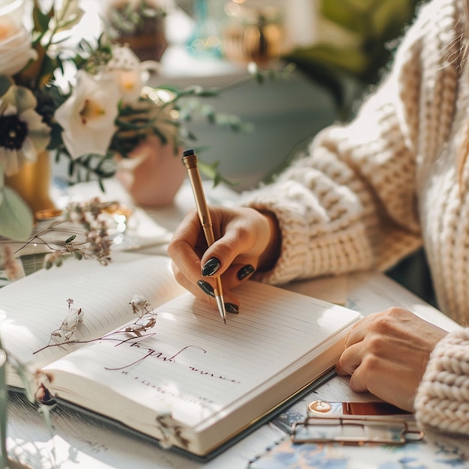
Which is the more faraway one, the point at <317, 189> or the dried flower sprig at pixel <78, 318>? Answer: The point at <317, 189>.
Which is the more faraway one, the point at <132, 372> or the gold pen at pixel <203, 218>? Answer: The gold pen at pixel <203, 218>.
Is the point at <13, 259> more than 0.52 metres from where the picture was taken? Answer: Yes.
